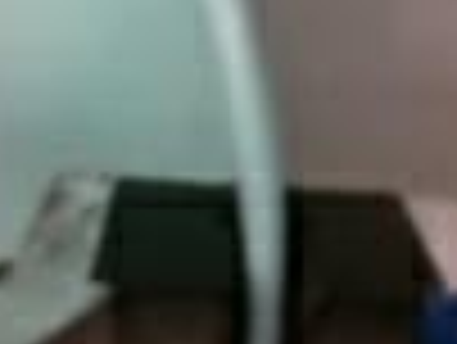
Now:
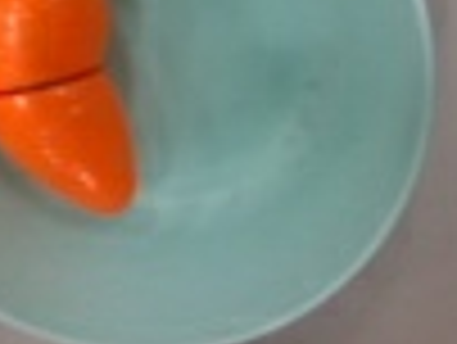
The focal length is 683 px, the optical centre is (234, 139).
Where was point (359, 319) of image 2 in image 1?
out of view
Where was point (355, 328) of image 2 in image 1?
out of view
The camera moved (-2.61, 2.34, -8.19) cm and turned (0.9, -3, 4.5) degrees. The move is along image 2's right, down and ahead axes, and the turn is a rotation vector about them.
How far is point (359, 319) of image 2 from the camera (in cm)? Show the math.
Same point in image 1: out of view, so can't triangulate
Depth ~ 21.4 cm
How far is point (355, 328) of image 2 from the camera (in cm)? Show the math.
Same point in image 1: out of view, so can't triangulate
Depth ~ 21.5 cm
